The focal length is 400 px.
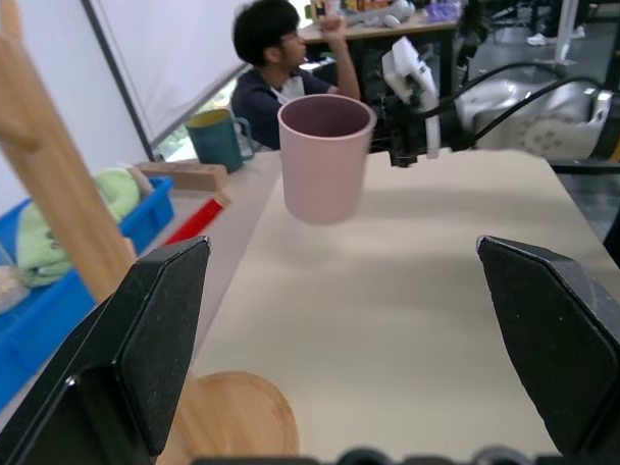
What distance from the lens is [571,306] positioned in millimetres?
68

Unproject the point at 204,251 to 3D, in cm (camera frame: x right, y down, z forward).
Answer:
(-2.6, 0.5, 9.9)

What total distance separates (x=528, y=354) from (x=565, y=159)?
340 millimetres

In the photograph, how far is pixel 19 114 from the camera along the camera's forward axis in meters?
0.152

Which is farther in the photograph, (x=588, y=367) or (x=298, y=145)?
(x=298, y=145)

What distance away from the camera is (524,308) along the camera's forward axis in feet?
0.270

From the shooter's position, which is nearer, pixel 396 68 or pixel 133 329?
pixel 133 329

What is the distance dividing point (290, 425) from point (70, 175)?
0.227 meters

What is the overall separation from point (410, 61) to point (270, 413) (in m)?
0.311

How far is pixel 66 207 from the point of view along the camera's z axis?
0.572ft

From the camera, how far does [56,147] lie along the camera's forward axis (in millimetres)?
166

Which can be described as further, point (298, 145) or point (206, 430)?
point (298, 145)

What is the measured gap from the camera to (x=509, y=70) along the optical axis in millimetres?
382

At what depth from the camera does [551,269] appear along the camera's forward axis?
75 millimetres

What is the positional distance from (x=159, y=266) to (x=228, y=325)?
0.345 metres

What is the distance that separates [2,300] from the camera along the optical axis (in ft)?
1.569

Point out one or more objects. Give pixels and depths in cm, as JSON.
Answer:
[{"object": "person", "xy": [276, 59], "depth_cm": 121.5}, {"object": "wooden mug tree", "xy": [46, 187], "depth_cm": 16.7}]

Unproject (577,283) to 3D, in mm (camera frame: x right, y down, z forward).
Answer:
(47, 9, 70)
